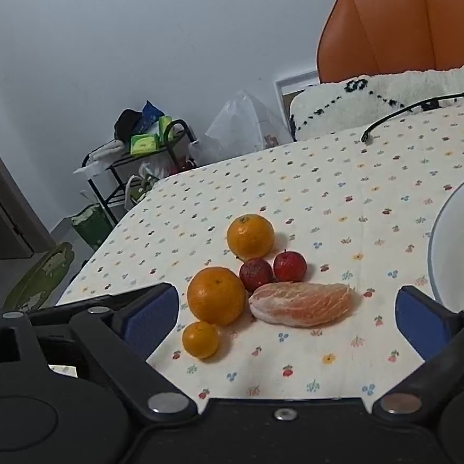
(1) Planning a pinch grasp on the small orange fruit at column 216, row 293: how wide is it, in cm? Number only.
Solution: 4.1
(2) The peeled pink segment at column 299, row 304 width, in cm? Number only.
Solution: 2.9
